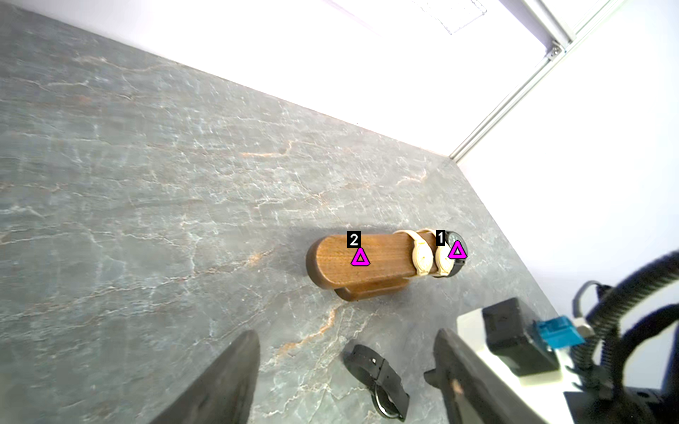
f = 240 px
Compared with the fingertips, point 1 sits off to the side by 16.4cm right.
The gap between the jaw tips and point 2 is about 15.5cm.
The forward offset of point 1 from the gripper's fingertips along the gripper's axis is 21.5cm.
